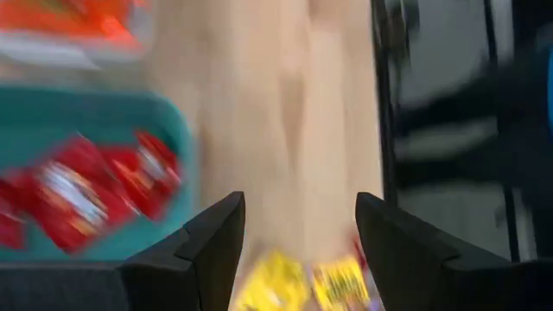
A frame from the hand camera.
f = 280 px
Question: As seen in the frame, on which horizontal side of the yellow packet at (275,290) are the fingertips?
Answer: right

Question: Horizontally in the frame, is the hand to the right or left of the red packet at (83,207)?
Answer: right

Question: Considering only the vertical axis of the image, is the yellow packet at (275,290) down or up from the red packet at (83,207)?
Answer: down

